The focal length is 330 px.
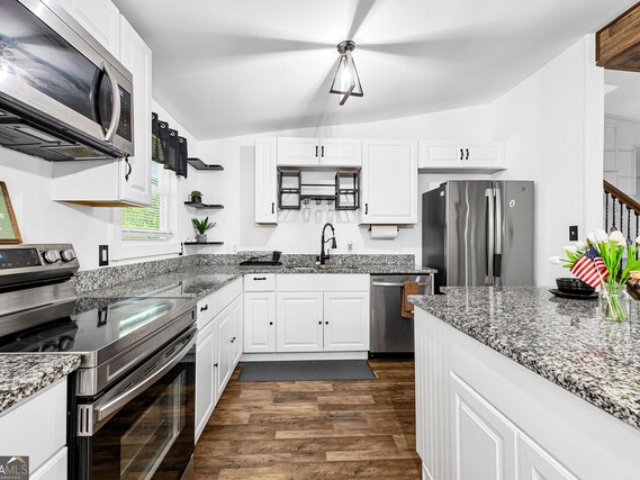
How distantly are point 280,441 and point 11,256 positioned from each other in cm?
162

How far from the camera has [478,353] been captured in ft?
3.65

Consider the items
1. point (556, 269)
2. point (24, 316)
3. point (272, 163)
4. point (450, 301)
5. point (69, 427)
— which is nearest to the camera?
point (69, 427)

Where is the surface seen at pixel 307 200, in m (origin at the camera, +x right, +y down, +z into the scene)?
(-0.14, -0.45, 3.80)

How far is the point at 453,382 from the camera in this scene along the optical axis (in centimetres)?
128

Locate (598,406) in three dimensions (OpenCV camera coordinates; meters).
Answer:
(0.52, 0.31, 0.62)

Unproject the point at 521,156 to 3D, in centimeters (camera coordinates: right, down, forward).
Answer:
(199, -83, 334)

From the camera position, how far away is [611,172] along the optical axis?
14.7ft

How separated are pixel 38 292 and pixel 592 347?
1.93m

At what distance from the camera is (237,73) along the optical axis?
2.46m

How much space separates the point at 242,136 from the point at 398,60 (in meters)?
1.97

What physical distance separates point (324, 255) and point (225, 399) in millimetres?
1753

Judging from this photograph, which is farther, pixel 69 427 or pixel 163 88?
pixel 163 88

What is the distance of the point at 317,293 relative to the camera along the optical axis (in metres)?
3.22

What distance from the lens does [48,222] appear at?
1.60m

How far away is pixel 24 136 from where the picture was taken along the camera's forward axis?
1.24 meters

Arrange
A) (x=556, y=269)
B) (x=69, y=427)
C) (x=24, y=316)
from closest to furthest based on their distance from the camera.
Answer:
1. (x=69, y=427)
2. (x=24, y=316)
3. (x=556, y=269)

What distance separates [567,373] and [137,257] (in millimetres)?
2529

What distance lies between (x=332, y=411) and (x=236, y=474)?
0.77 m

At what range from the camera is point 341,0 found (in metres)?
1.82

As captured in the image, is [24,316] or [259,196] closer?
[24,316]

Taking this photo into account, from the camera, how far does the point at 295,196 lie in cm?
380

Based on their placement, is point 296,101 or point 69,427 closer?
point 69,427
